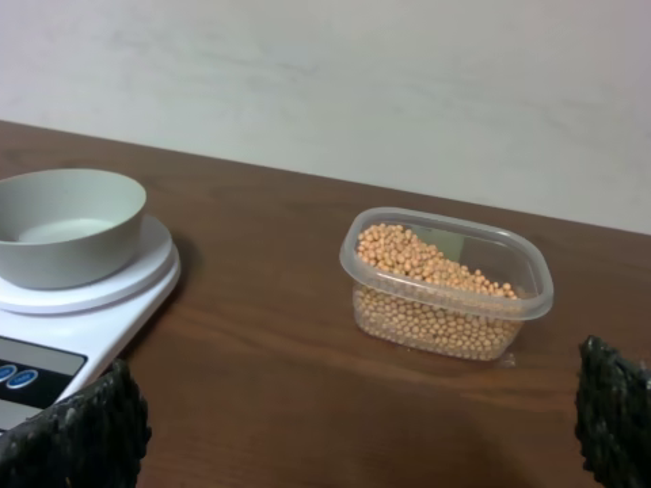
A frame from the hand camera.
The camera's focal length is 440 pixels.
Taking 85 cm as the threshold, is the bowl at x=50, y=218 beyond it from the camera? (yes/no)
no
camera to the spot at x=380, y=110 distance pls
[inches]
22.6
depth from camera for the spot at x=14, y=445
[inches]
2.8
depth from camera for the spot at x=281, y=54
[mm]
565
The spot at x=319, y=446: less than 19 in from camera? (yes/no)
yes
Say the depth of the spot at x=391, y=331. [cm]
34.2
